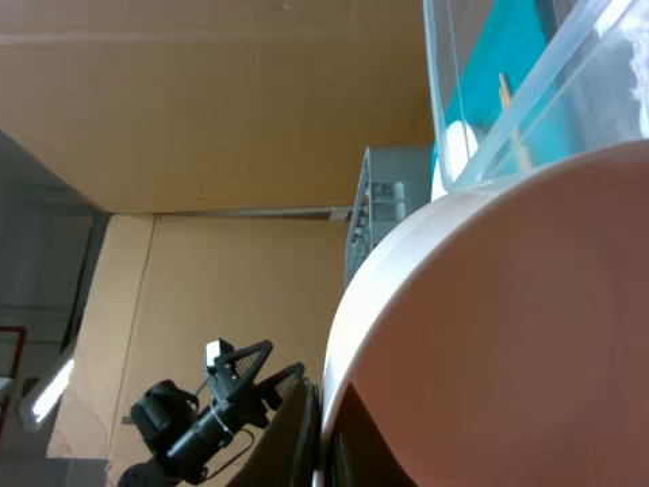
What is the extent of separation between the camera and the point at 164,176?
1.013 metres

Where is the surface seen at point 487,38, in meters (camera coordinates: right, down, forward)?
(0.161, -0.203, 0.432)

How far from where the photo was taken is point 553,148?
1.023ft

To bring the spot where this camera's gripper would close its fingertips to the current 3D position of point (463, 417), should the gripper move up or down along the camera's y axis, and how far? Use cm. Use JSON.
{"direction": "down", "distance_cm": 1.9}

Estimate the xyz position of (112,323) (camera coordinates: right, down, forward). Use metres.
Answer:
(-0.559, 0.213, 1.154)

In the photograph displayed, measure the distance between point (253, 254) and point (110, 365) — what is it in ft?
1.527

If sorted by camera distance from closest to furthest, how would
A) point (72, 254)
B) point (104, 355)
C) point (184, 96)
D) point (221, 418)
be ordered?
1. point (221, 418)
2. point (184, 96)
3. point (104, 355)
4. point (72, 254)

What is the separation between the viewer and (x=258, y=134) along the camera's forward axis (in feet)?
2.777

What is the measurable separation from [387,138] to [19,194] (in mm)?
2575

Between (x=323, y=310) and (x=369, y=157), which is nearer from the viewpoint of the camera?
(x=369, y=157)

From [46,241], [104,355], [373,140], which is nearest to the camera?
[373,140]

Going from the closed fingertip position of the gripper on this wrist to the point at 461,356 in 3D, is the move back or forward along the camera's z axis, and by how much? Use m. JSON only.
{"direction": "forward", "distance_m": 0.034}

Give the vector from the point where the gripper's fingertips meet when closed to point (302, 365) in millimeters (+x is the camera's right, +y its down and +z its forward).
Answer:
(-34, 154, 584)

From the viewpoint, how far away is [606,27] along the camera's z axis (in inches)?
10.08

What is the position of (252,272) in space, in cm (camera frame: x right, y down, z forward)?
(-20.1, 8.1, 122.2)

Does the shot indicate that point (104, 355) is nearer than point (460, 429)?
No

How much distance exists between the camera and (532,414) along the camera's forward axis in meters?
0.137

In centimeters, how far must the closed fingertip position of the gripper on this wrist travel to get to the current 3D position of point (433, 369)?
4.5

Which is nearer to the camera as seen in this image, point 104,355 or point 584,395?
point 584,395

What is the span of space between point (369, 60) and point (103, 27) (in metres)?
0.373

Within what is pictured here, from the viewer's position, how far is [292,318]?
1.182 meters

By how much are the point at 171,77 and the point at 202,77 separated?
0.162 feet

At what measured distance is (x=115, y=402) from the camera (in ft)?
3.588

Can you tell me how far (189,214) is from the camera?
126.0 centimetres

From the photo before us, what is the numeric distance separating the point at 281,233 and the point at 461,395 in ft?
3.771

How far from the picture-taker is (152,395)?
61.2 centimetres

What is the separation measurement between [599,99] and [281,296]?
1.007 meters
